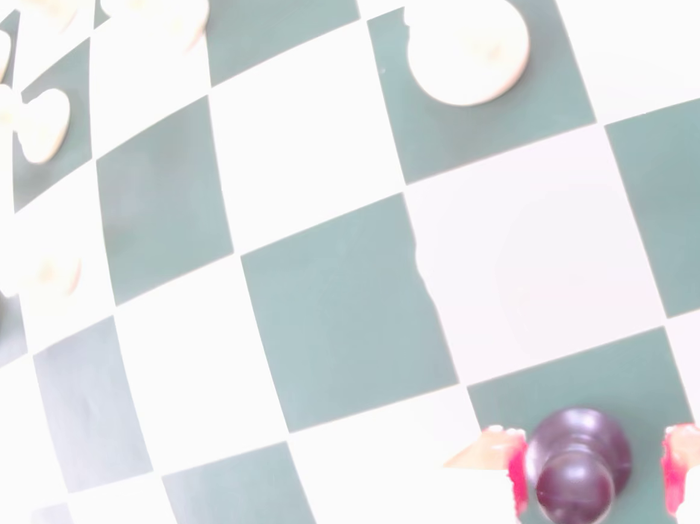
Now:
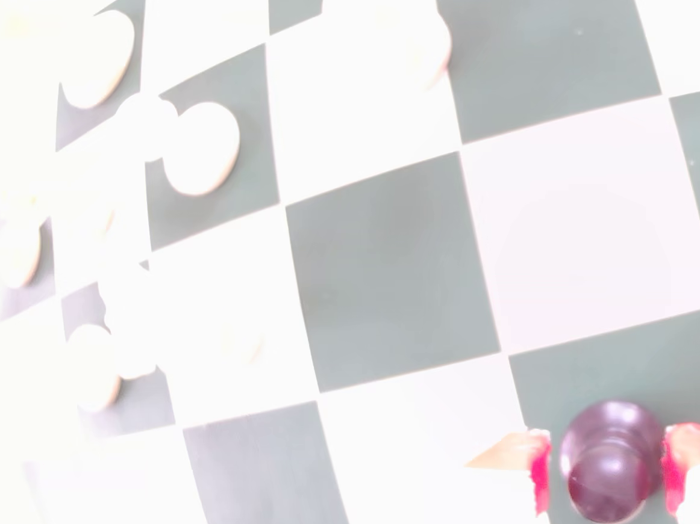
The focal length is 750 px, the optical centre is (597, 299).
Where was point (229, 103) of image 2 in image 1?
[65, 87]
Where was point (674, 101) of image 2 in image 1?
[370, 22]
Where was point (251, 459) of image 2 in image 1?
[76, 375]
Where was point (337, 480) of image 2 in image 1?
[130, 383]
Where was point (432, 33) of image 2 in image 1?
[189, 6]
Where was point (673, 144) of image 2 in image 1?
[367, 58]
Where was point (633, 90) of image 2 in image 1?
[337, 19]
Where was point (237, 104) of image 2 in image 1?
[69, 87]
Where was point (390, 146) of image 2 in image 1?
[163, 99]
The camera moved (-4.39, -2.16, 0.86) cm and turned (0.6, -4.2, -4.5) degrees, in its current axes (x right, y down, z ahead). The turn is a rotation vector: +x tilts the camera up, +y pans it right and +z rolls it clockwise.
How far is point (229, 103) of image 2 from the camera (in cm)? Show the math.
Match in image 1: (65, 87)
Lens distortion: too large to triangulate
Estimated depth ≈ 13.1 cm
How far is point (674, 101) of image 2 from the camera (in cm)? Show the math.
Match in image 1: (370, 22)
Lens distortion: too large to triangulate
Estimated depth ≈ 12.5 cm
